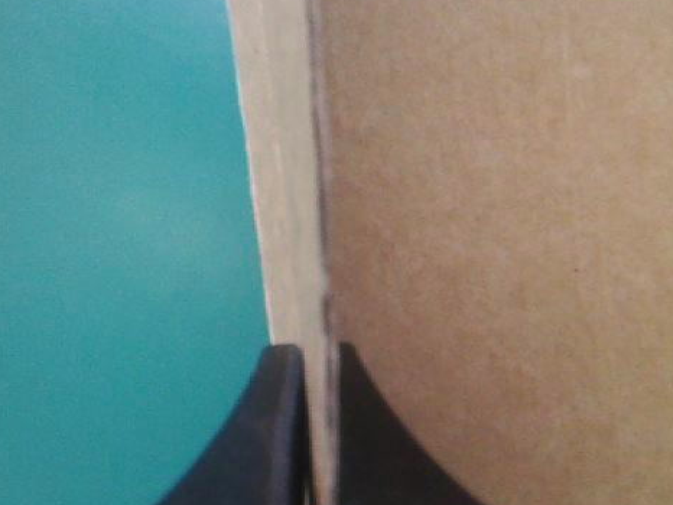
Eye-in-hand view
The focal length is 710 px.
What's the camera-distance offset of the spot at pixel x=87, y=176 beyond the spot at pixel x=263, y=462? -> approx. 27.4 cm
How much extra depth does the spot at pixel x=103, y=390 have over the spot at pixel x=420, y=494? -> approx. 30.1 cm
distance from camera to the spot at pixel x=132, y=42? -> approx. 33.1 cm
